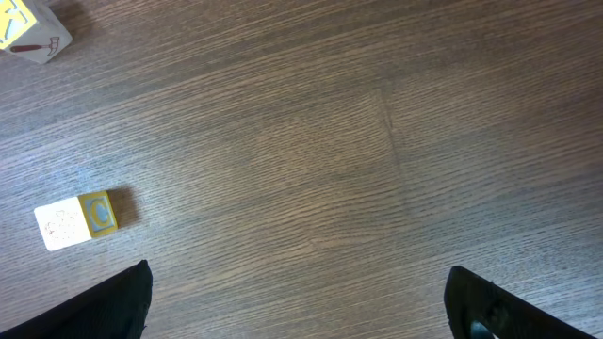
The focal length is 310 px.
distance from fingertips to the cube at x=76, y=219 (m): 0.173
